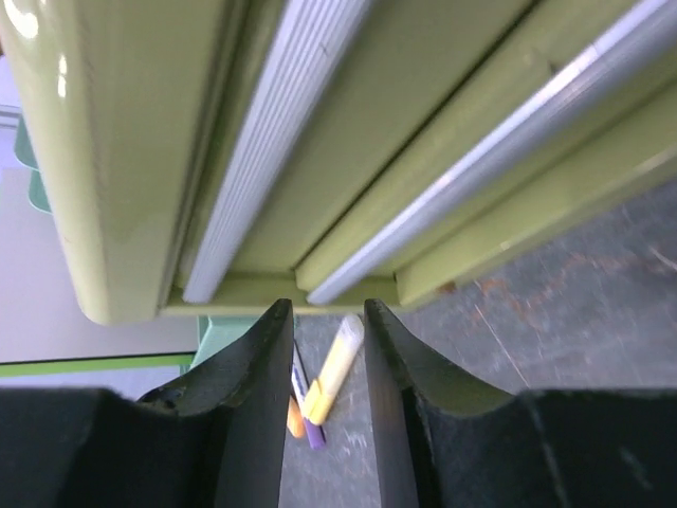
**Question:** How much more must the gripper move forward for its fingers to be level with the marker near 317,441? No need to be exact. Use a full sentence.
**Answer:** The axial distance from the jaws to the marker near 317,441 is 4cm.

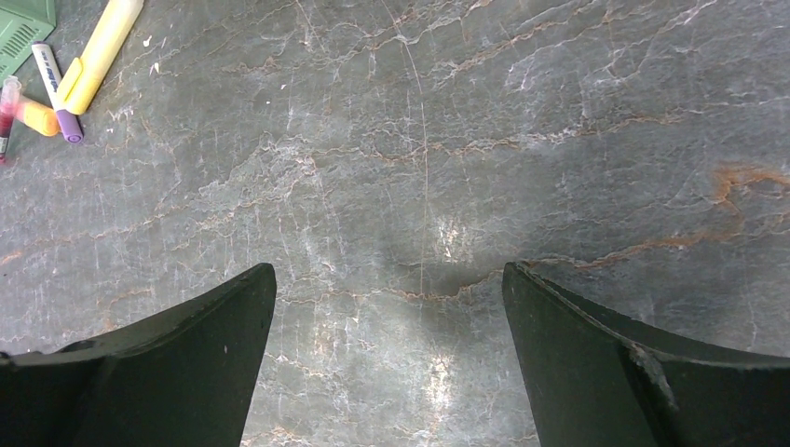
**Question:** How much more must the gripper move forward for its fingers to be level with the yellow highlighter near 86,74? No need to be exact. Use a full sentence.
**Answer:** The axial distance from the jaws to the yellow highlighter near 86,74 is 21cm.

